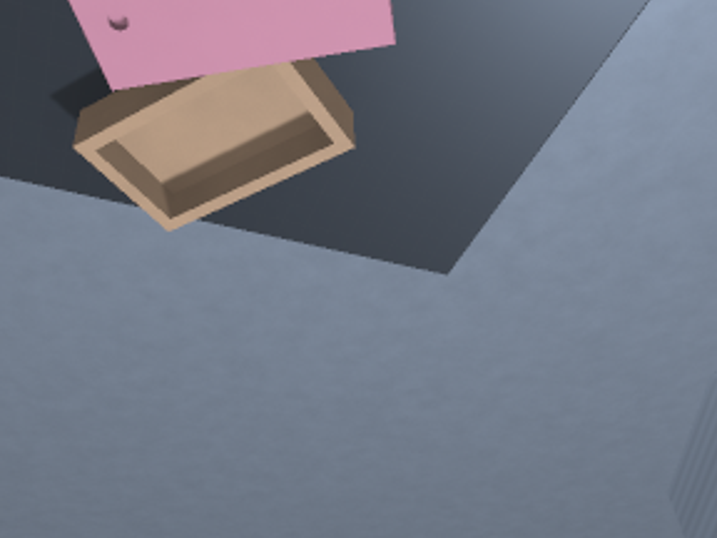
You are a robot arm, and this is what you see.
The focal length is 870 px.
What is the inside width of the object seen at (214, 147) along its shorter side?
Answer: 5.3 cm
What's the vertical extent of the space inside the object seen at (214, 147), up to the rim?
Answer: 1.7 cm
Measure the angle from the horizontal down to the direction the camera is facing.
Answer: 39°
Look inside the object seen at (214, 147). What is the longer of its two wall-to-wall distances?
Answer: 9.4 cm
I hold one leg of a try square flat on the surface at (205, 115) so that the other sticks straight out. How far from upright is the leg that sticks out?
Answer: 0°
